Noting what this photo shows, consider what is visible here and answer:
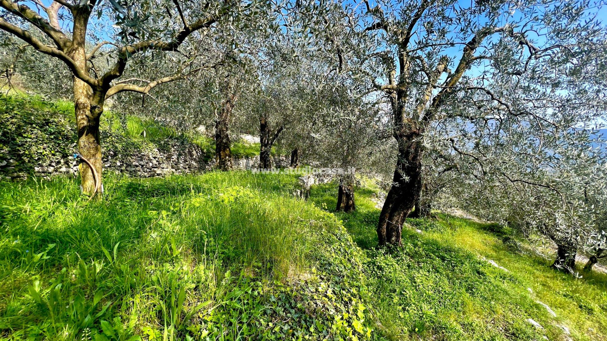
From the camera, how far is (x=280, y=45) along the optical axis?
5.07 meters

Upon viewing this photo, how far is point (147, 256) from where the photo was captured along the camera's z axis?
8.70 feet

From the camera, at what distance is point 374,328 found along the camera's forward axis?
10.9ft

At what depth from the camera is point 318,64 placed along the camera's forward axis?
243 inches

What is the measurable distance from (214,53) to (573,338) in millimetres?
11510

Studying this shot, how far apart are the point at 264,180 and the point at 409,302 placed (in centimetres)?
761

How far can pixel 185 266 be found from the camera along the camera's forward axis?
2500 millimetres

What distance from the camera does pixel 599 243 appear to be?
376 centimetres

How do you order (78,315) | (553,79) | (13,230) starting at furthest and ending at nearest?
1. (553,79)
2. (13,230)
3. (78,315)

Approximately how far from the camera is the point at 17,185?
4484 mm

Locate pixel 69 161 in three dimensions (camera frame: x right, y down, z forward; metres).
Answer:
(-8.54, -0.32, 7.51)

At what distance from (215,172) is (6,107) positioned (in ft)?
22.1

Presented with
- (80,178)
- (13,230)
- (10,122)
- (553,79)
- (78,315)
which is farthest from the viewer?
(10,122)

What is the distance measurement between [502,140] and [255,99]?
1068 centimetres

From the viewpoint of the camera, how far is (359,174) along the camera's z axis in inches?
423

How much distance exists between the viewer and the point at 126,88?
4.54 meters

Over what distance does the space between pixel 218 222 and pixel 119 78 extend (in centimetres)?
1000

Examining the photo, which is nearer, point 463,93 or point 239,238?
point 239,238

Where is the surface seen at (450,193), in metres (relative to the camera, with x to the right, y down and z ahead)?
(6.21, 0.97, 8.66)

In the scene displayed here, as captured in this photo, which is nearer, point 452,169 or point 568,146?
point 568,146

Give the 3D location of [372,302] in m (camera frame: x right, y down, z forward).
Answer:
(1.35, 2.58, 4.01)

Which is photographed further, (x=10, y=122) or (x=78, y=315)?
(x=10, y=122)

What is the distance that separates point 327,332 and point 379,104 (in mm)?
5542
